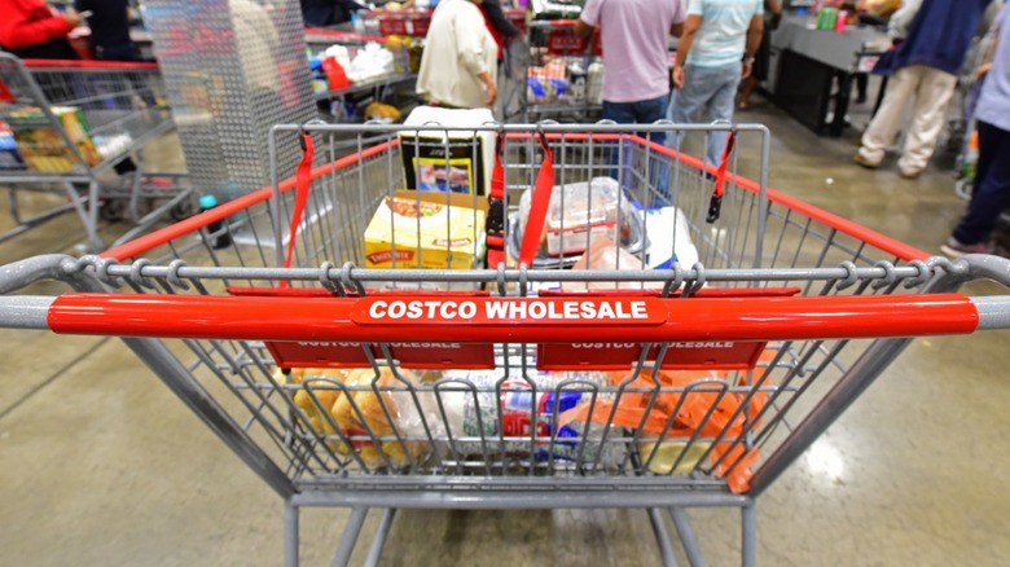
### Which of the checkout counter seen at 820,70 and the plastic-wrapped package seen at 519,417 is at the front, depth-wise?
The plastic-wrapped package, by the look of it.

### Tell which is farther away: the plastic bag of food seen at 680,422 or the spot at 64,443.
The spot at 64,443 sits farther back.

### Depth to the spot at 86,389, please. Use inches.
Roughly 71.1 inches from the viewpoint.

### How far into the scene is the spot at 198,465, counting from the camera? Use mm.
1557 millimeters.

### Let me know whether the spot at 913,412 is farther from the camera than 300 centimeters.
No

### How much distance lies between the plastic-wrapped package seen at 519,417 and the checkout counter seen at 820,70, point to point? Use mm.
They're about 4117 millimeters apart.

